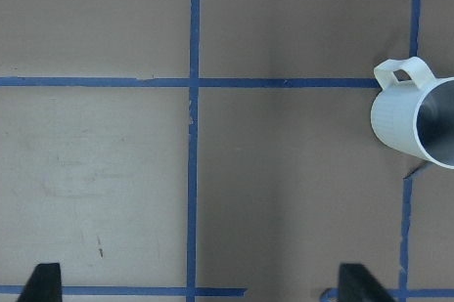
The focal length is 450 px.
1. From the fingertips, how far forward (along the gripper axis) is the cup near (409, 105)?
About 26.9 cm.
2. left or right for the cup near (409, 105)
Right.
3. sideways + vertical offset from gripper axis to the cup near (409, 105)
Right 22.1 cm, up 3.6 cm.
